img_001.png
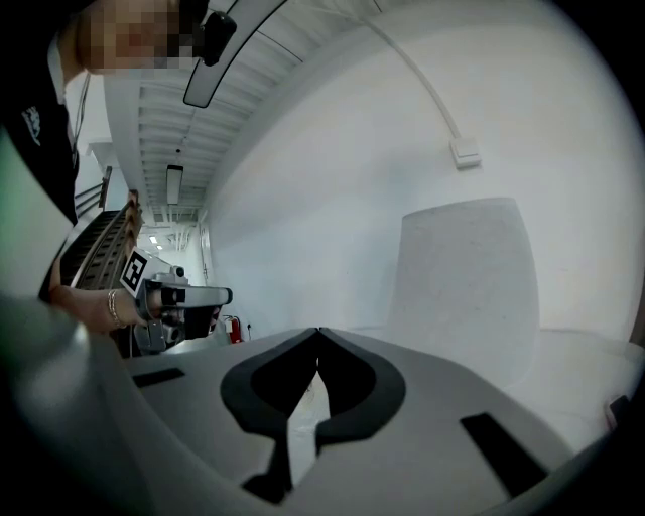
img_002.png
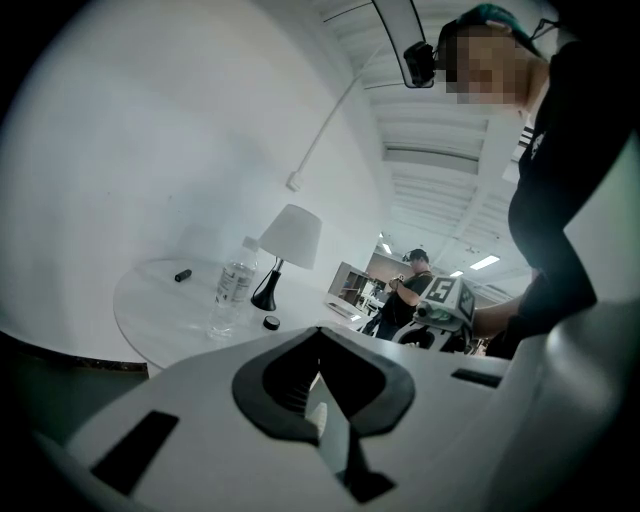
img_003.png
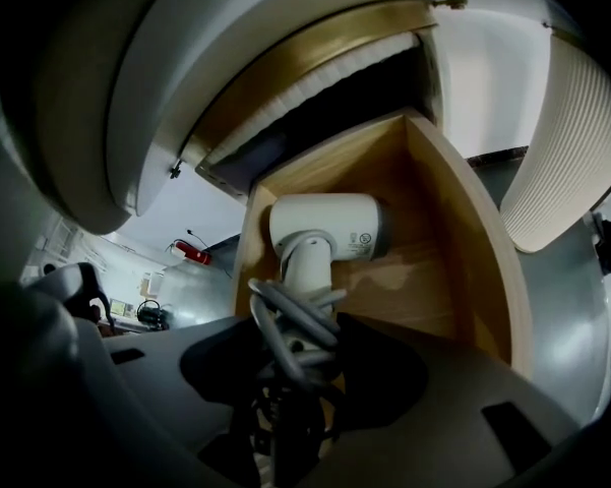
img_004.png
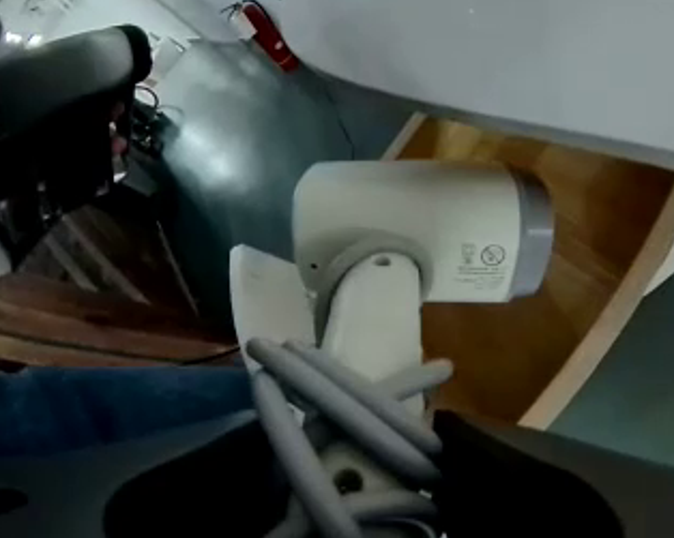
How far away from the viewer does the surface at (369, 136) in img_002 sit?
127.7 cm
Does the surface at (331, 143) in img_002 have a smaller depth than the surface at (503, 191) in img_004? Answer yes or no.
no
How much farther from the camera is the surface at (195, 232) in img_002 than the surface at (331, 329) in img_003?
46.7 cm
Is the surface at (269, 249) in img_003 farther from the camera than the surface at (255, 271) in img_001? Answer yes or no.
no
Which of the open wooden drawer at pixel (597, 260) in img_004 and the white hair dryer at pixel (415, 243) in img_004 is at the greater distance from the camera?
the open wooden drawer
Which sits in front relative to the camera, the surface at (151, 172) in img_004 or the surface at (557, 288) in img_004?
the surface at (557, 288) in img_004
